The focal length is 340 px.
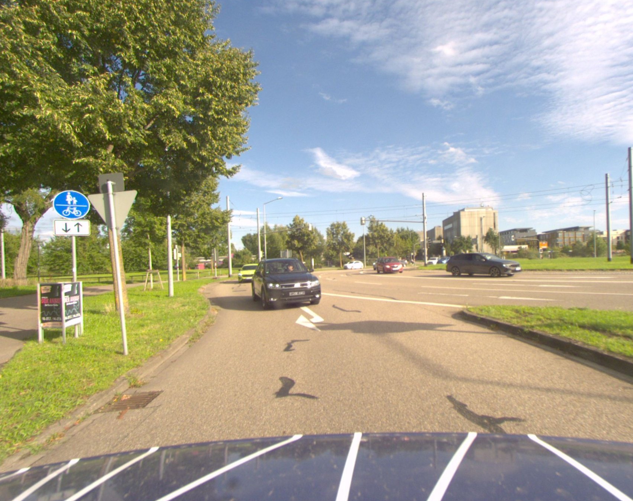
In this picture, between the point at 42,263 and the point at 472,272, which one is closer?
the point at 472,272

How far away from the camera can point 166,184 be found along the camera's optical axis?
12660 mm

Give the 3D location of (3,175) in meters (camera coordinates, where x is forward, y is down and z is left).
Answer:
(10.68, -2.02, 8.50)

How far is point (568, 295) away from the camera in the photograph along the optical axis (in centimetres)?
1055

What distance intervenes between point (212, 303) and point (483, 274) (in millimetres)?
14613

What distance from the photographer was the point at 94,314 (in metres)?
11.6

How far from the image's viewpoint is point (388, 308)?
10308 millimetres

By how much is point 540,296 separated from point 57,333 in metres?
13.3

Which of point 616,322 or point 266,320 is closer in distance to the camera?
point 616,322

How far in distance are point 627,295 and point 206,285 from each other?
77.2 feet

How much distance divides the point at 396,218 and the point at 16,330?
1372 inches

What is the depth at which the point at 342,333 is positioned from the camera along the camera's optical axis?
7.61 metres

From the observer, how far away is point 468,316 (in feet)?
25.0

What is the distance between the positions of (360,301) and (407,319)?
3920mm

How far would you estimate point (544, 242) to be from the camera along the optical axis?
73383 millimetres

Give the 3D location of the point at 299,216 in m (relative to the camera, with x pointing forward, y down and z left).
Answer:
(58.35, -5.72, 2.37)

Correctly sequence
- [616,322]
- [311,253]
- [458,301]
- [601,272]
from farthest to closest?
1. [311,253]
2. [601,272]
3. [458,301]
4. [616,322]

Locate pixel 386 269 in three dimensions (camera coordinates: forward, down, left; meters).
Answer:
(28.63, 1.64, -6.21)

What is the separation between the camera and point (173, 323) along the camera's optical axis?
373 inches

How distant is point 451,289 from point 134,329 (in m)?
11.6

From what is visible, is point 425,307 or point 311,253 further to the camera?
point 311,253

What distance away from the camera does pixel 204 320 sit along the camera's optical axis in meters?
9.96

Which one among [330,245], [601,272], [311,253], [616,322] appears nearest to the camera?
[616,322]
